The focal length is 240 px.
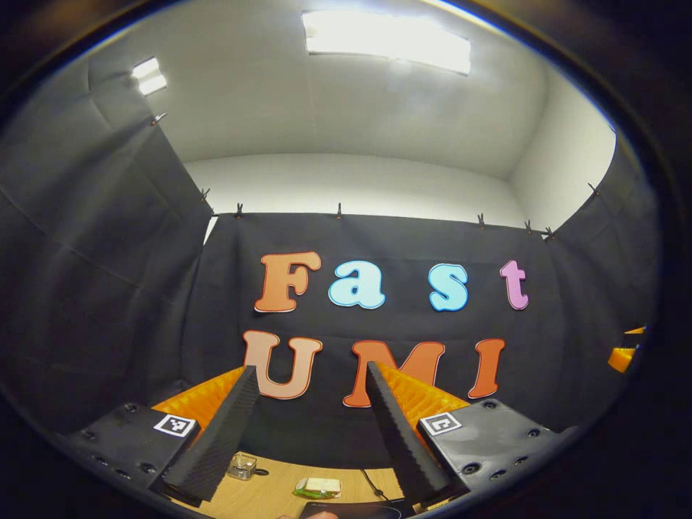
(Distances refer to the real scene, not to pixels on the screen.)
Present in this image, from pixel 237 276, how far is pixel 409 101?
95.49 inches

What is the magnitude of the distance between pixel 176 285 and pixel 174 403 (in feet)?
3.531

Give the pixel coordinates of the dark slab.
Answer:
(355, 512)

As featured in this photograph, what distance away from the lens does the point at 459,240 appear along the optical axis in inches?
43.59

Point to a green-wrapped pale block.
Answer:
(318,488)

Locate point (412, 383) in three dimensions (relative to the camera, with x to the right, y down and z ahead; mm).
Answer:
(41, 77, 109)

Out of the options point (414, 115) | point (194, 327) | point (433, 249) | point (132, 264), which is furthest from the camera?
point (414, 115)

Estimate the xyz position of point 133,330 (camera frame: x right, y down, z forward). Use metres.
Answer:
(-0.746, 0.297, 0.525)

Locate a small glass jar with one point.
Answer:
(241,468)

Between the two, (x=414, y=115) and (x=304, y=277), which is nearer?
(x=304, y=277)

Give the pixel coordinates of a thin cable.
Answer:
[374,487]

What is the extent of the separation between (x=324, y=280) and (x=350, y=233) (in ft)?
1.064

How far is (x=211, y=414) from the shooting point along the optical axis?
0.070 m

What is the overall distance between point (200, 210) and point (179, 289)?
62.7cm

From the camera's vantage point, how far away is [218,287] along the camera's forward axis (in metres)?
0.988

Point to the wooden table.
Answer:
(272, 489)

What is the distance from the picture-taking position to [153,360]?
1.925 feet

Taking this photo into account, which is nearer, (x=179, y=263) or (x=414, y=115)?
(x=179, y=263)

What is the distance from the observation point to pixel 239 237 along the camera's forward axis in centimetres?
119.9

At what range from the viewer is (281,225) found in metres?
1.244

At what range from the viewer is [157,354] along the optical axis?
0.621 meters

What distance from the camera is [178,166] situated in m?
0.911
